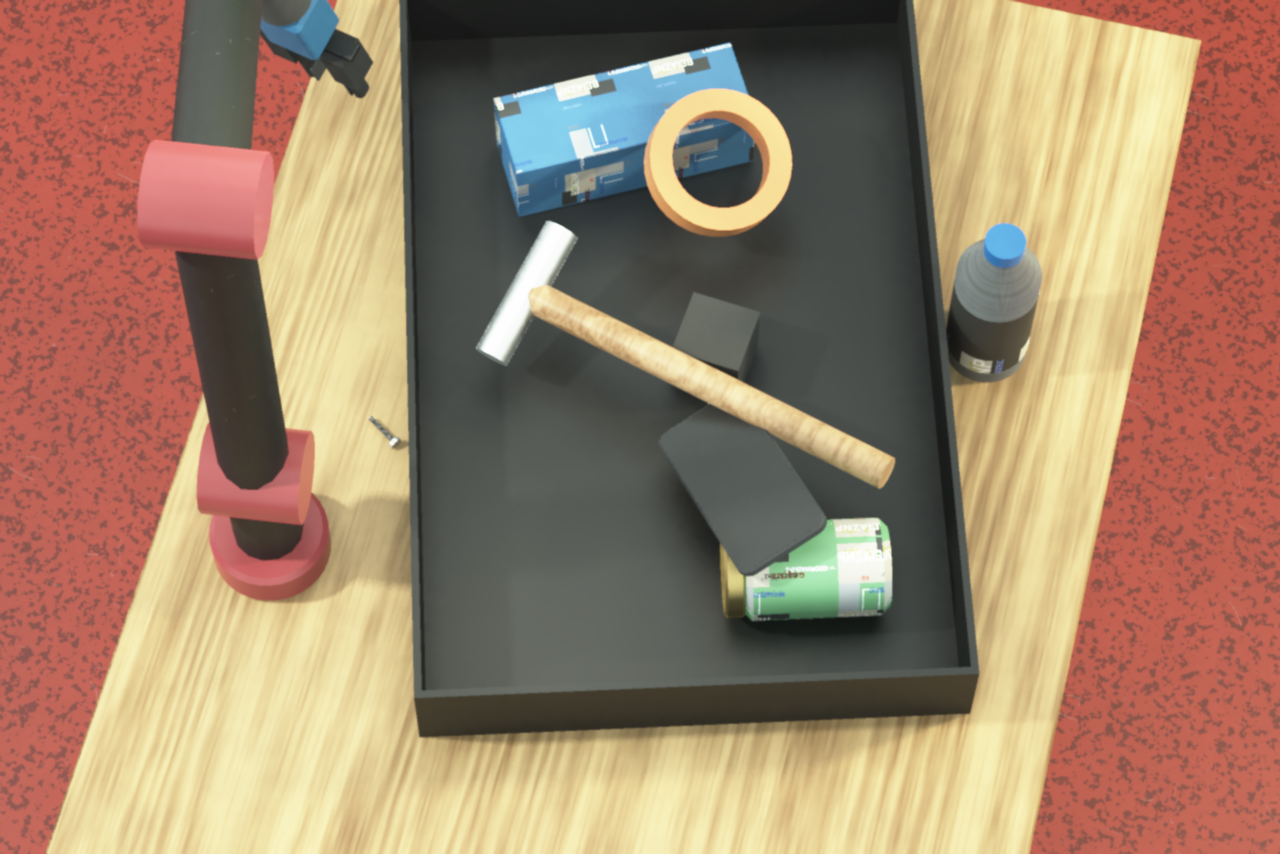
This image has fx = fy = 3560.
[INFO] the hammer at (661, 360) distance to camera: 262 centimeters
[INFO] farther object (the surface at (222, 140) | the bolt at (392, 440)): the bolt at (392, 440)
[INFO] the box at (613, 129) camera range: 272 centimeters
[INFO] the box at (613, 129)–the hammer at (661, 360) distance: 21 centimeters
[INFO] viewer distance to the surface at (829, 377): 270 centimeters
[INFO] the surface at (762, 102) observed depth: 281 centimeters
[INFO] the surface at (409, 293) camera distance: 265 centimeters
